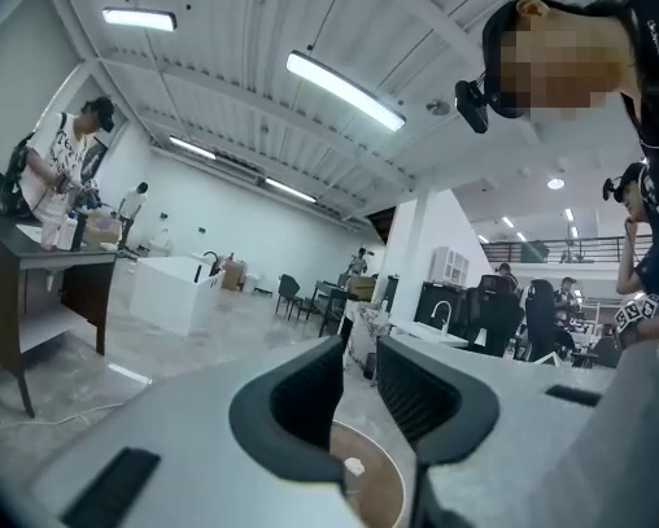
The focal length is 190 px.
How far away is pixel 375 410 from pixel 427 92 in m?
2.932

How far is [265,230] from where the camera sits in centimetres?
469.7

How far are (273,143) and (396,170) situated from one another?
2187 millimetres

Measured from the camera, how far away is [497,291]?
4.484 ft

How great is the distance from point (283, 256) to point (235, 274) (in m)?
1.192

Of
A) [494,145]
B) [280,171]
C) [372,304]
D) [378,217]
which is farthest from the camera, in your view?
[378,217]

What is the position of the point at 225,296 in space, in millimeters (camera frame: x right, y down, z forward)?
(-2002, 644, 3627)

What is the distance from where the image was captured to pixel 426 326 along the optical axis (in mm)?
2010

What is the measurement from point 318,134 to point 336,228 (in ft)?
9.903

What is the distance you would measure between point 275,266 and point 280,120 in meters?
3.350

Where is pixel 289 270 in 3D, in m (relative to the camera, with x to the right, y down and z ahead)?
(-0.978, 0.167, 4.868)

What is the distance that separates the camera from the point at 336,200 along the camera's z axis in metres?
4.222

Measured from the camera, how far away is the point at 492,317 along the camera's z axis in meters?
1.396

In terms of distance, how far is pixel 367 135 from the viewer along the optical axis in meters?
2.177

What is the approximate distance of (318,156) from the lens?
10.061 feet

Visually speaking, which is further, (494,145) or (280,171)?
(280,171)

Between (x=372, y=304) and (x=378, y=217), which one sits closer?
(x=372, y=304)

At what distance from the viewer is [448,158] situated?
200.4 centimetres

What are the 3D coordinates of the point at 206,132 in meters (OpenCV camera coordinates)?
(-2.553, -2.516, 3.156)

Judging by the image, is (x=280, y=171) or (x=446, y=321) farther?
(x=280, y=171)

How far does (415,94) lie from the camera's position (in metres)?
1.321

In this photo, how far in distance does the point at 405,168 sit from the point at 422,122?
0.944 m

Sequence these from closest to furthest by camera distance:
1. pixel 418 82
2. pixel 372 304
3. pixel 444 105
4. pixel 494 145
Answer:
pixel 444 105, pixel 418 82, pixel 494 145, pixel 372 304
